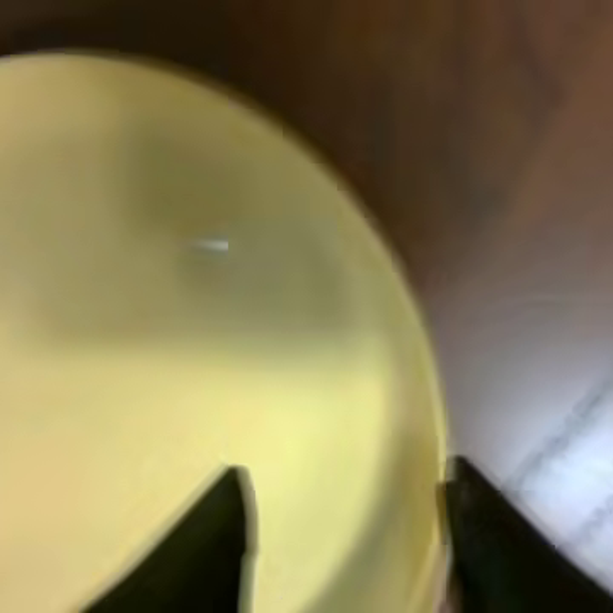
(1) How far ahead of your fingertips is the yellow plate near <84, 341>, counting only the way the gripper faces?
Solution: 5.9 centimeters
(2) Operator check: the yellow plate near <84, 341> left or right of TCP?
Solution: left
